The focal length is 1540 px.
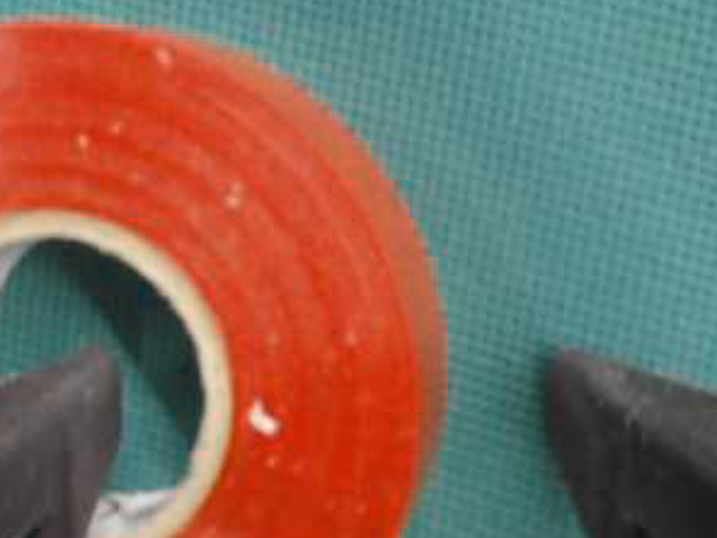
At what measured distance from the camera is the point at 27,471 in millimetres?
134

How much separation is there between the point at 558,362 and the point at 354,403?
0.076ft

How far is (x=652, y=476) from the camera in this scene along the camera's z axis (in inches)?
5.38

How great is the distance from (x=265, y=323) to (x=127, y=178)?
0.062 feet

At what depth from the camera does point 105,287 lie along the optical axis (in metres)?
0.168

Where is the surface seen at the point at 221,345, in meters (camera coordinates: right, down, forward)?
(-0.013, 0.007, 0.147)

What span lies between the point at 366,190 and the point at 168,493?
1.67 inches

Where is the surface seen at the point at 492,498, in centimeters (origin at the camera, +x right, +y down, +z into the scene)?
(1.4, 2.4, 16.3)

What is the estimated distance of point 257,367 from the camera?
0.479 ft

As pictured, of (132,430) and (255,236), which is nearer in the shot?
(255,236)

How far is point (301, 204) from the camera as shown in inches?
5.68

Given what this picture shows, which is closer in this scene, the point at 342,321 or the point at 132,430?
the point at 342,321

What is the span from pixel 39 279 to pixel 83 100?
0.030 metres

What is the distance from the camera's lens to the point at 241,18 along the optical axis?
0.530ft

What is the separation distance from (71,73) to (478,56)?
41mm

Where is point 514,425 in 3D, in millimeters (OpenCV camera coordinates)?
(16, 16, 162)

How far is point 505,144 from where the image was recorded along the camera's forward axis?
0.519ft

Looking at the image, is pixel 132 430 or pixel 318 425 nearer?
pixel 318 425

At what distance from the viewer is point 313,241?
145mm

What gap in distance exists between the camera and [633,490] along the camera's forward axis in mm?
140
